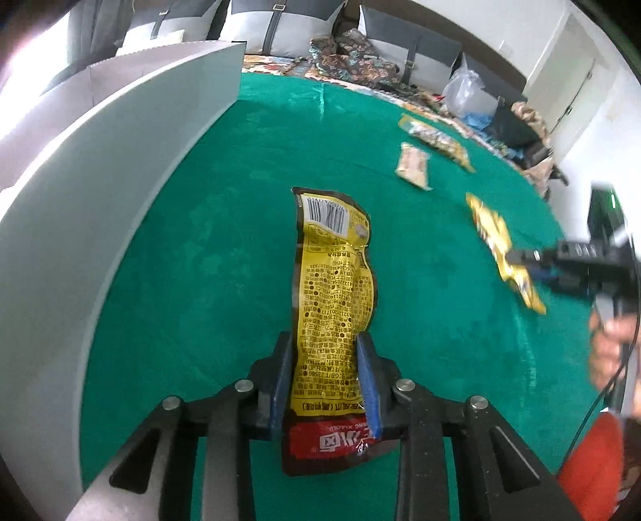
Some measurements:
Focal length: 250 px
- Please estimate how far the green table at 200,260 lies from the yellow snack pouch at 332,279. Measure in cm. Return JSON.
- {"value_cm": 9.9}
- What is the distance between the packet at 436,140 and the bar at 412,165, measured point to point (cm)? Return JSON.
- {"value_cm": 15.0}
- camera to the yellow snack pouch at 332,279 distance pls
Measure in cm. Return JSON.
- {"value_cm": 12.0}
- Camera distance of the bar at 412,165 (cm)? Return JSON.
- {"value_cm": 27.8}
